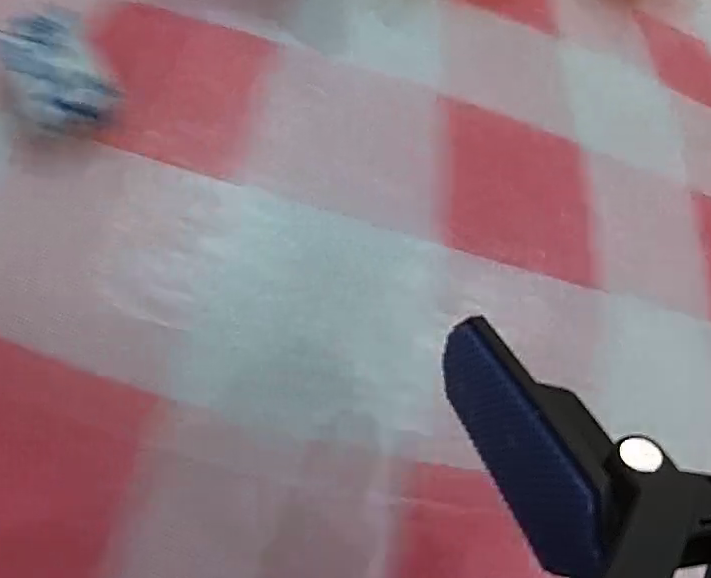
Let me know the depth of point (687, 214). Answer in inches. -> 8.2 in.
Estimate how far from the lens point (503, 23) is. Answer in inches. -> 8.8 in.
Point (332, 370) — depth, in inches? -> 5.5 in.
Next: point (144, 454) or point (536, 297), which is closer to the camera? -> Point (144, 454).
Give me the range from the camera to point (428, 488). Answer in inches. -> 5.4 in.
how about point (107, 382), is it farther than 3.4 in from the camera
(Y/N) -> Y.
